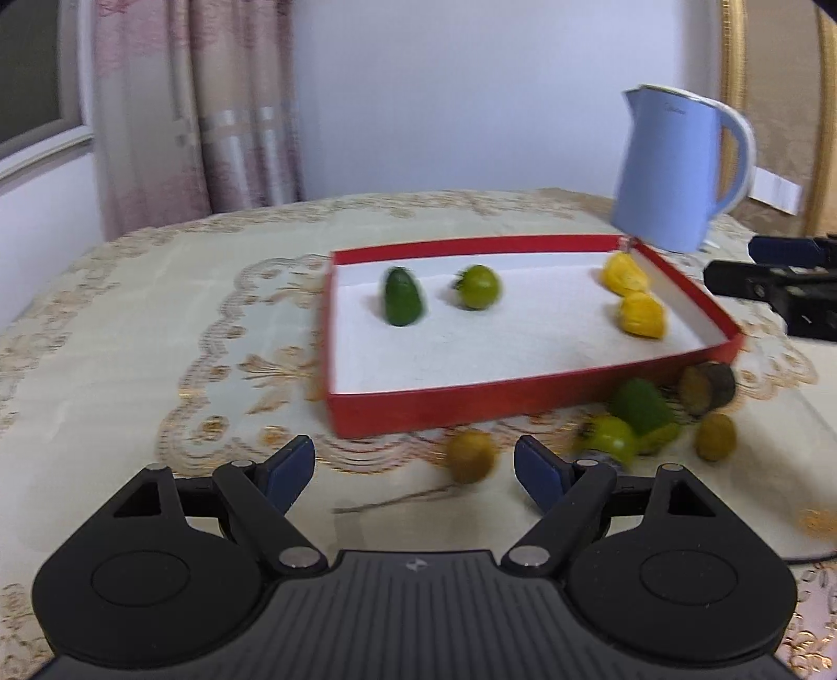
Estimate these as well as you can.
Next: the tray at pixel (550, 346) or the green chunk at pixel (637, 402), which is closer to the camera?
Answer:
green chunk
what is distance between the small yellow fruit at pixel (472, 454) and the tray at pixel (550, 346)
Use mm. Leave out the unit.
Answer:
131
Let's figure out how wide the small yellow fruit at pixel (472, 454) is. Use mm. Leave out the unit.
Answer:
26
